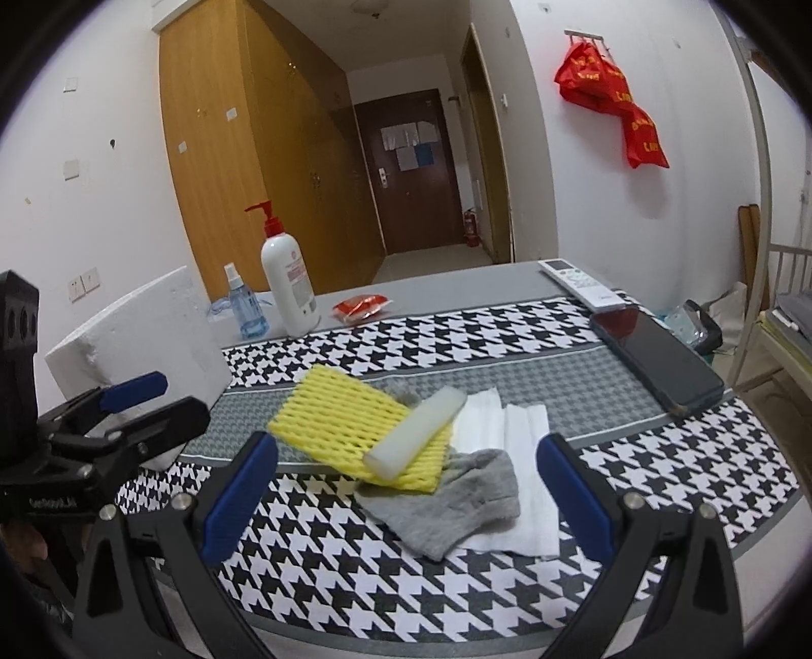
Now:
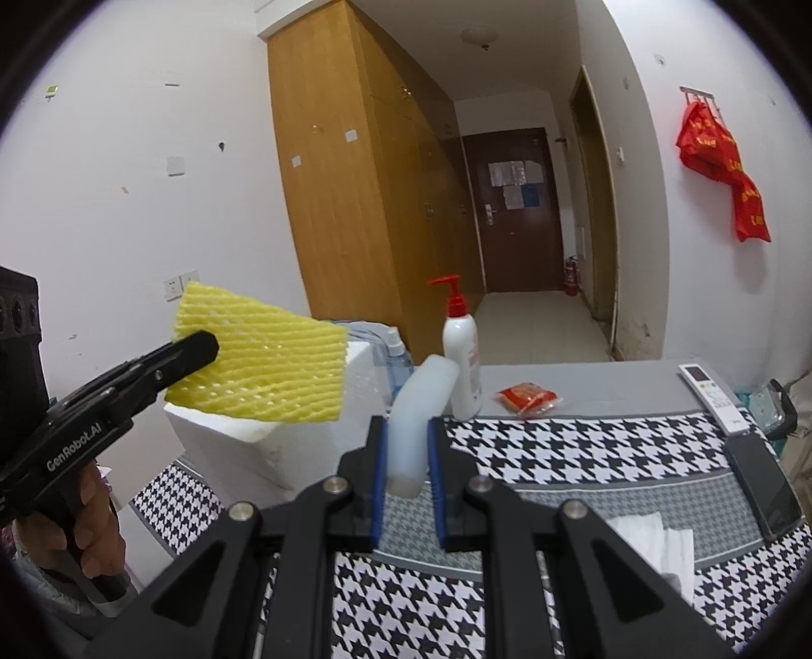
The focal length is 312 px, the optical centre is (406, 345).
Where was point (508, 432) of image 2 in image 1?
[335, 338]
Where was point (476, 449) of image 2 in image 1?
[302, 357]
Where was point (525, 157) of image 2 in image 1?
[418, 118]
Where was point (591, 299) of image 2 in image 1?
[491, 247]
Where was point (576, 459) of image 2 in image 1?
[398, 349]
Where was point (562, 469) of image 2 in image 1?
[381, 360]
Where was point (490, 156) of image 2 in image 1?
[382, 122]
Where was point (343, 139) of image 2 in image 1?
[224, 119]
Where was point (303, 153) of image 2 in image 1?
[189, 138]
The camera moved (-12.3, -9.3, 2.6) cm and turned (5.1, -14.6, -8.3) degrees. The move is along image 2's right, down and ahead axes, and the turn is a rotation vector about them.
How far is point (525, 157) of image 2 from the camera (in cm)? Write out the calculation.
Same point in image 1: (418, 118)
Lens distortion: too large to triangulate
Depth ≈ 299.2 cm
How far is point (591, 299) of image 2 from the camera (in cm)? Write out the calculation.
Same point in image 1: (491, 247)
Lens distortion: too large to triangulate
Depth ≈ 255.0 cm
